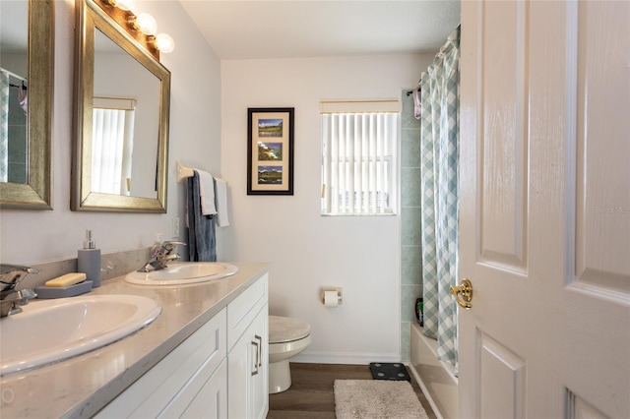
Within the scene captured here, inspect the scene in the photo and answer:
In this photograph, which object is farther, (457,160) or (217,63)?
(217,63)

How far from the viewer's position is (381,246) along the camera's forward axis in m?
2.21

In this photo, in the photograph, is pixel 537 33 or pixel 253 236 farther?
pixel 253 236

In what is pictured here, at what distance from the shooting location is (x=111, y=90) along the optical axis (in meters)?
1.13

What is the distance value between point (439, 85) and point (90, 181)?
1.87 m

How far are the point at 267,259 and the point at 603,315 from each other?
2013mm

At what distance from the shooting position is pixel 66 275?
855mm

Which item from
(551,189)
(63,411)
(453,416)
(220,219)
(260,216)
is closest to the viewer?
(63,411)

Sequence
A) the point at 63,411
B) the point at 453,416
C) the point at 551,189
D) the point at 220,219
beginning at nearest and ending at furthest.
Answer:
the point at 63,411 < the point at 551,189 < the point at 453,416 < the point at 220,219

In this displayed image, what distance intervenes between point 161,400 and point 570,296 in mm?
794

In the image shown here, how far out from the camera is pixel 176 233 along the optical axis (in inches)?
63.9

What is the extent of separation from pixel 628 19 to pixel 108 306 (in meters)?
1.19

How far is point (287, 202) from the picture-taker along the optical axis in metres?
2.26

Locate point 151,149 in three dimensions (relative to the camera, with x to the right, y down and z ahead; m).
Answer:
(-0.80, -0.29, 1.38)

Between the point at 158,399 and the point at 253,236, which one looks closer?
the point at 158,399

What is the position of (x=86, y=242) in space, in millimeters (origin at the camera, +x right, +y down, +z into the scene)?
(-777, 112, 964)

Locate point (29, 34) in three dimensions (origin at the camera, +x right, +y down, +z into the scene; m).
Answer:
(-0.82, -0.50, 0.81)

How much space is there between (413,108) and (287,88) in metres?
1.00

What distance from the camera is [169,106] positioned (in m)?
1.54

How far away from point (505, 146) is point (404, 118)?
166 cm

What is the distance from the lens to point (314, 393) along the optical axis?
5.93 ft

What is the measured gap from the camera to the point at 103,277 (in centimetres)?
107

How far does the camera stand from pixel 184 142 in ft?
5.65
